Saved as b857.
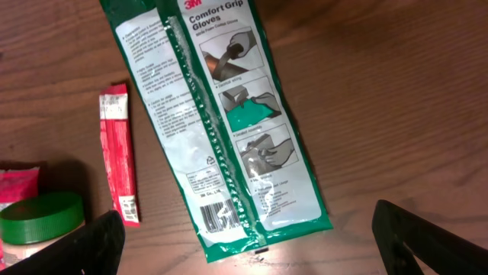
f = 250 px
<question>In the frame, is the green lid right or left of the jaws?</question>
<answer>Left.</answer>
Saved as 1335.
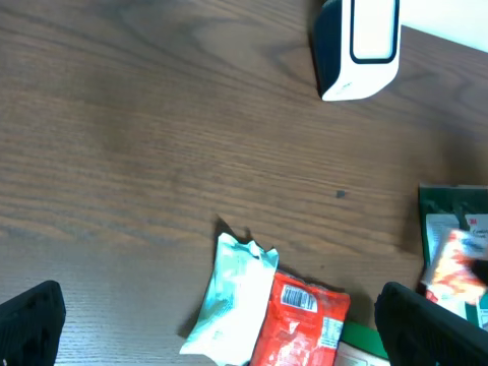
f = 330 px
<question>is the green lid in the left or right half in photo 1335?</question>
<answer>Right.</answer>
